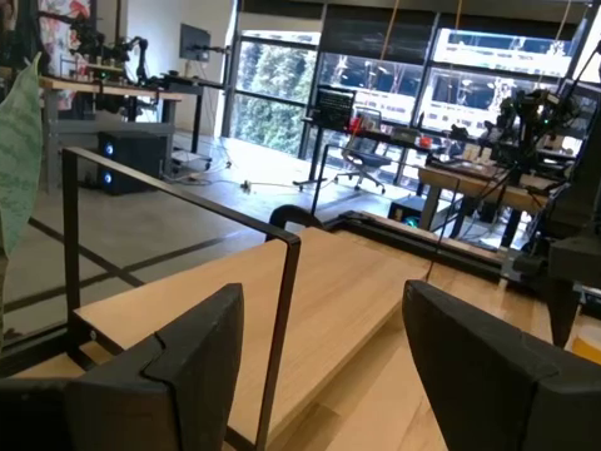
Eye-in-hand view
point (x=271, y=186) camera distance:
408 centimeters
farthest of point (x=97, y=43) and point (x=257, y=147):
Point (x=257, y=147)
relative depth point (x=13, y=290) wrt point (x=343, y=343):
151 centimeters
nearer the camera, point (x=144, y=78) or point (x=233, y=119):
Point (x=144, y=78)
estimated 3D distance, point (x=343, y=343) to point (x=233, y=119):
456 centimeters
